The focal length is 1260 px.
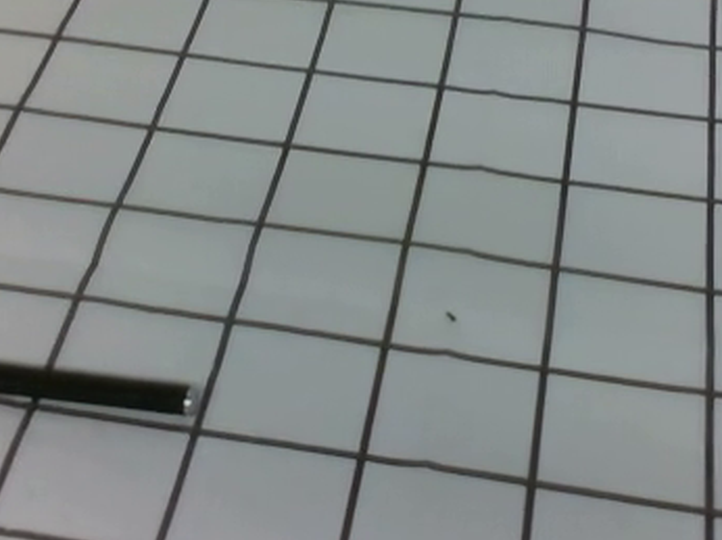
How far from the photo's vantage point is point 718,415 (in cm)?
41.5

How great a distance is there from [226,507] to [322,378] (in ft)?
0.190

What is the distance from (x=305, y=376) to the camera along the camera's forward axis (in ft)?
1.409

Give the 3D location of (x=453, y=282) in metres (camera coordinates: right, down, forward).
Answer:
(0.034, 0.005, 0.456)

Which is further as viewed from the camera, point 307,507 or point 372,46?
point 372,46

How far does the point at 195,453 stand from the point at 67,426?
4.1 centimetres

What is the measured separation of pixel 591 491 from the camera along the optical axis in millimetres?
398

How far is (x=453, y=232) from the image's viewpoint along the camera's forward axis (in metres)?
0.471

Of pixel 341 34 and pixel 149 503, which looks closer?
pixel 149 503

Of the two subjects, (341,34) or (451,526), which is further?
(341,34)

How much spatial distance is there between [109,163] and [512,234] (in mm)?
155

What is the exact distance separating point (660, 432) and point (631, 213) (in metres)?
0.097

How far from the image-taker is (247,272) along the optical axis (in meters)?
0.458

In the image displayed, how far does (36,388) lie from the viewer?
0.409m

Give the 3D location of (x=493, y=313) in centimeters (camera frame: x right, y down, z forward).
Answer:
(4.7, 1.6, 44.6)

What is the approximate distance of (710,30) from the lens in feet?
1.783

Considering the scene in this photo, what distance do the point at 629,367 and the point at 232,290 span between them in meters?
0.142

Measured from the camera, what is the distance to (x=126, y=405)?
0.410m

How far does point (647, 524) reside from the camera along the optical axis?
0.391 metres

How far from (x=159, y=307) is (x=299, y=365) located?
0.055 metres

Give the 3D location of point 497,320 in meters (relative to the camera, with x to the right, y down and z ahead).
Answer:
(0.048, 0.018, 0.444)
